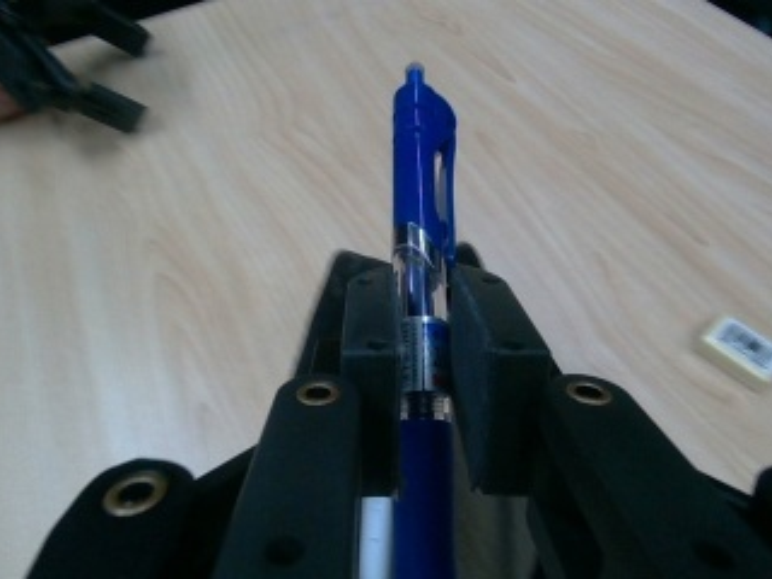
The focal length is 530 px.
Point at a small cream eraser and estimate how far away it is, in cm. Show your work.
Location: (746, 355)
Edges: (728, 373), (756, 330)
Size in pixels = sqrt((756 - 728)**2 + (373 - 330)**2) = 51 px
Real size ~ 2.4 cm
Distance = focal length * real size / size in pixels = 530 * 2.4 / 51 = 24.9 cm
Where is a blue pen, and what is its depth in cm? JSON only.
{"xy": [418, 515], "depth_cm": 9.0}
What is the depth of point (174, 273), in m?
0.30
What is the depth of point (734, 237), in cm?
29.7
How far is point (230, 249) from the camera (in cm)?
31.0
